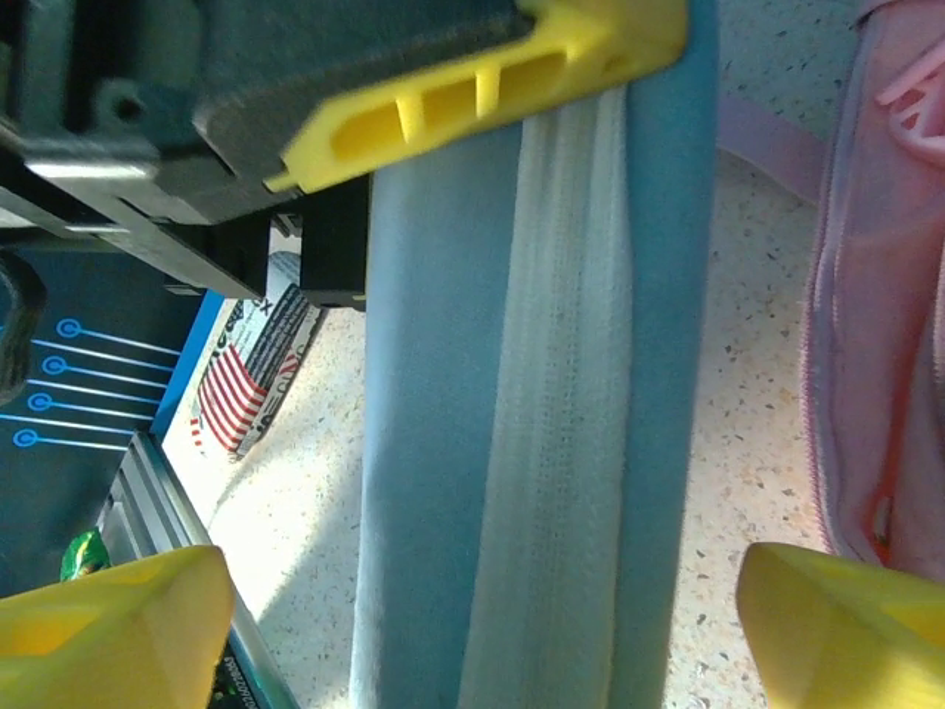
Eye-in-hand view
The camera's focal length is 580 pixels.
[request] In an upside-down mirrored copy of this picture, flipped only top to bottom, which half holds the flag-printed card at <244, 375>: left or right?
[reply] left
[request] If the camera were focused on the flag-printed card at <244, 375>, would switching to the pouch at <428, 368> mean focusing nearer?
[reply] yes
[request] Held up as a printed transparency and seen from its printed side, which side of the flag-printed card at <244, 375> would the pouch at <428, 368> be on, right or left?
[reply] right
